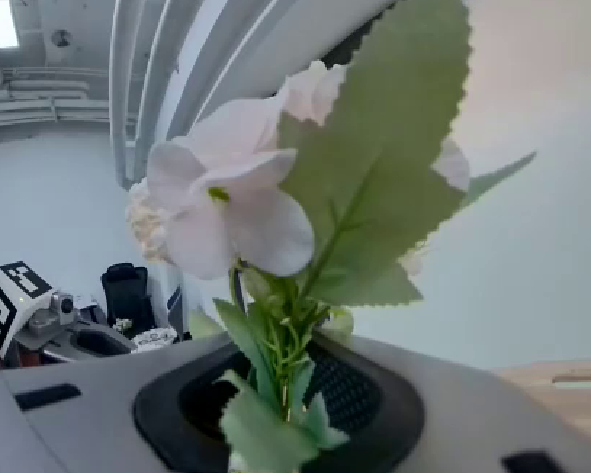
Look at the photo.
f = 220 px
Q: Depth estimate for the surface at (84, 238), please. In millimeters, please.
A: 1774 mm
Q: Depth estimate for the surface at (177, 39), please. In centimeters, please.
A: 67.7 cm
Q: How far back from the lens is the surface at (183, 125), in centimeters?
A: 144.0 cm
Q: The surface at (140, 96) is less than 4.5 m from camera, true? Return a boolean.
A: true
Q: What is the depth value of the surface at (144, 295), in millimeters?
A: 1996 mm
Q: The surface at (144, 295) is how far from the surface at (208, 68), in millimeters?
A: 2187 mm
